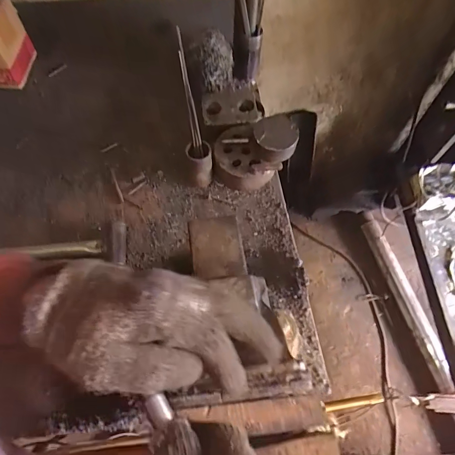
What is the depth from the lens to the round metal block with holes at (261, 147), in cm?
60.7
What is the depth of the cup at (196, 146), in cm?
54.0
